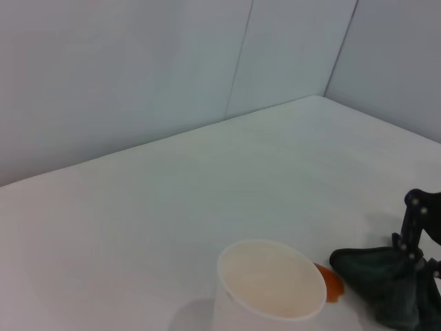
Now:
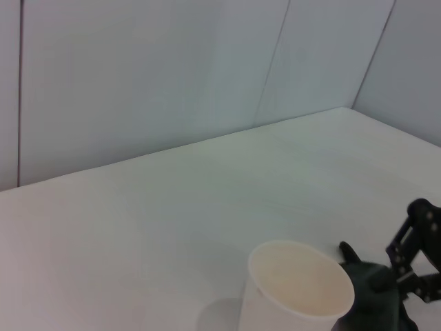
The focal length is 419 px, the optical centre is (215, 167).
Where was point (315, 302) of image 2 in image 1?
[288, 300]
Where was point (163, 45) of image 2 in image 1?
[125, 38]
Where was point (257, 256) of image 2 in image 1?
[227, 257]
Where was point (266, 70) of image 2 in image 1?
[235, 61]
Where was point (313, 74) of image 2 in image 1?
[283, 63]
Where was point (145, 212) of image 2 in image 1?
[113, 213]
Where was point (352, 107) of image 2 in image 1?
[324, 94]
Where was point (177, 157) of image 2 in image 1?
[146, 154]
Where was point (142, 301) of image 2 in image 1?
[110, 308]
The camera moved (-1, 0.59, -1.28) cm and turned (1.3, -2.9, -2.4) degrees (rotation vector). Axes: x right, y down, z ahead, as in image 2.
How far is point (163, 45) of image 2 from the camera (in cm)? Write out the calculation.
Match in image 1: (125, 38)
Lens distortion: small
Corrected for the turn = (125, 38) rotated by (-1.3, 2.9, 2.4) degrees = (153, 46)
Shift in x = 153 - 163 = -10 px
Pixels from centre = 153 - 215 = -62 px
Depth = (focal length * move right - pixels from centre * move ahead) / shift = (419 * (-1) - (-62) * (-1.28)) / (-10) = (-419 - 79.36) / (-10) = -498.36 / (-10) = 49.8 cm
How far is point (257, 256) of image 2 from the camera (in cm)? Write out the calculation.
Match in image 1: (227, 257)
Lens distortion: small
Corrected for the turn = (227, 257) rotated by (-1.3, 2.9, 2.4) degrees = (244, 268)
Shift in x = 244 - 257 = -13 px
Pixels from centre = 244 - 215 = 29 px
Depth = (focal length * move right - pixels from centre * move ahead) / shift = (419 * (-1) - 29 * (-1.28)) / (-13) = (-419 - (-37.12)) / (-13) = -381.88 / (-13) = 29.4 cm
